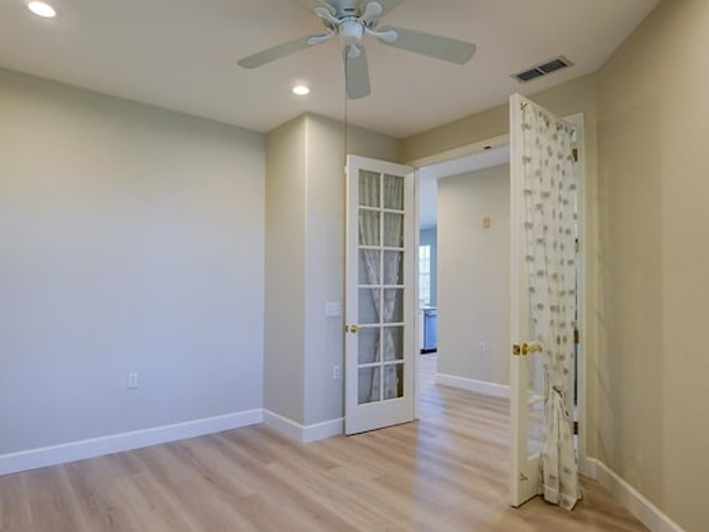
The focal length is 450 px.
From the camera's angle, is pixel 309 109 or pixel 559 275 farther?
pixel 309 109

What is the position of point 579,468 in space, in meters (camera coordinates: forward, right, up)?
(3.12, 1.53, -1.39)

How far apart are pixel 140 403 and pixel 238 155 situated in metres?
2.31

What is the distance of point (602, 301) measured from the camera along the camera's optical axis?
2.98 metres

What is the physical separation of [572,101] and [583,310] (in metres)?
1.48

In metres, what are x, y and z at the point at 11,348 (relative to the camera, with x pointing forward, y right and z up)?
(3.04, -2.35, -0.57)

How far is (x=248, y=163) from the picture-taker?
4.26 meters

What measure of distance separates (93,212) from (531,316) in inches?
126

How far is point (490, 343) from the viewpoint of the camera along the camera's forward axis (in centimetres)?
546

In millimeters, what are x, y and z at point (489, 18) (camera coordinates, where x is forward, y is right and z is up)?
(2493, 731, 1346)

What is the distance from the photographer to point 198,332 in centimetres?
389

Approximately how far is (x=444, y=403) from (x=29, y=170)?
4370mm

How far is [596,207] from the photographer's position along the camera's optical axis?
306 cm

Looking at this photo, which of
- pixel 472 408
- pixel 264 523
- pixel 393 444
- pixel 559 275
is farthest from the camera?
pixel 472 408

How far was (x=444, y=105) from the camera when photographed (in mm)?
3730

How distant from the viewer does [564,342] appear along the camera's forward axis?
2.92 meters

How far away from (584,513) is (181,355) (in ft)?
10.1

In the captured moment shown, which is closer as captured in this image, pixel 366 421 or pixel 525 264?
pixel 525 264

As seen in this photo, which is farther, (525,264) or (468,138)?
(468,138)

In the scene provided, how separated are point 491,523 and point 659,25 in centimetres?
276

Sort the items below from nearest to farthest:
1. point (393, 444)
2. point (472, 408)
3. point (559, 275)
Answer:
point (559, 275)
point (393, 444)
point (472, 408)

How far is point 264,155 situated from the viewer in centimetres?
436

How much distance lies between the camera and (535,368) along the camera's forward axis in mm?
2825
